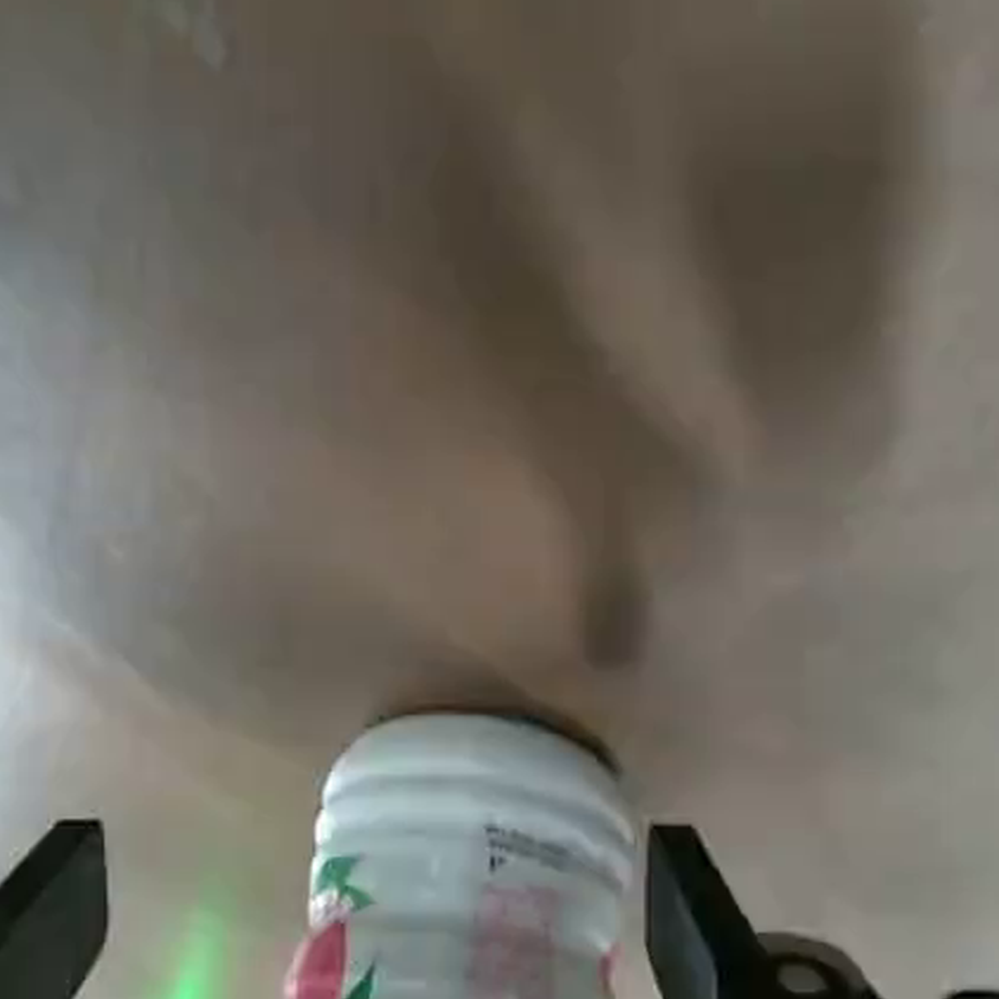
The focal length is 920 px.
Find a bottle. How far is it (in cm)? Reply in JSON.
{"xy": [477, 843], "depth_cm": 15.9}
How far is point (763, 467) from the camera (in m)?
0.120
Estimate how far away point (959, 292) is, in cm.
9.6
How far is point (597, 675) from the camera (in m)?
0.166
